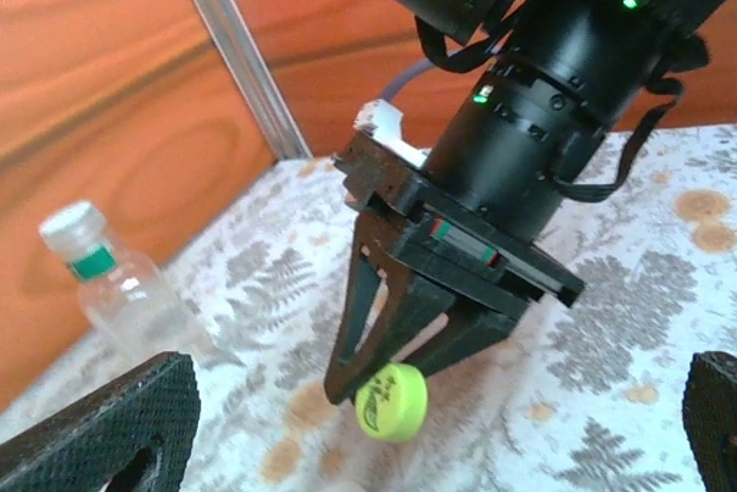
Sweeping your eyes across the image from left to right, which do you reach first, the yellow-green cap at (x=391, y=403) or the small bottle at (x=127, y=297)?
Options: the yellow-green cap | the small bottle
Answer: the small bottle
Rebuilding this photo as paper cutout layers, should the yellow-green cap at (x=391, y=403) be placed behind the small bottle at (x=127, y=297)?
Options: no | yes
Answer: no
If I put my fingers on the left side of the small bottle at (x=127, y=297), from the camera's view, are they between the small bottle at (x=127, y=297) and the yellow-green cap at (x=391, y=403)?
Options: no | yes
Answer: no
